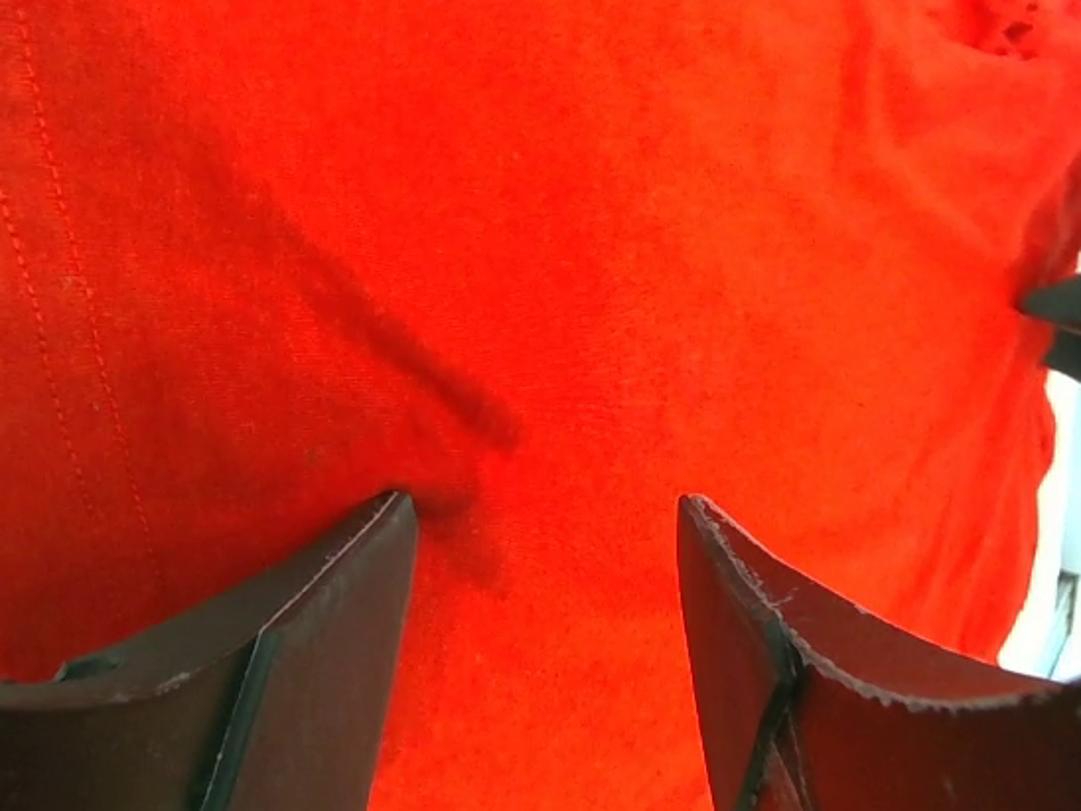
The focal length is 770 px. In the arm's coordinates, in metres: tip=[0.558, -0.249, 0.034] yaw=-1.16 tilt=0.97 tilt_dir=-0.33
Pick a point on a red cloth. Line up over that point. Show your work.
Red cloth: at (642, 194)
Spot straight below the gripper: (483, 483)
Gap right in the picture ≈ 0.047 m
Gap up in the picture ≈ 0.060 m
Picture right, in the arm's axes = (cos(yaw), sin(yaw)) = (cos(-1.16), sin(-1.16)) = (0.399, -0.917)
Picture up, in the arm's axes = (-sin(yaw), cos(yaw)) = (0.917, 0.399)
Move = gap right · picture right + gap up · picture up = 0.047 · (0.399, -0.917) + 0.060 · (0.917, 0.399) = (0.074, -0.019) m
Goal = tip + move = (0.558, -0.249) + (0.074, -0.019) = (0.632, -0.268) m
Distance to move = √(0.074² + (-0.019)²) = 0.076 m
Already lined up (within 0.02 m)? 0.076 ≥ 0.02, so no
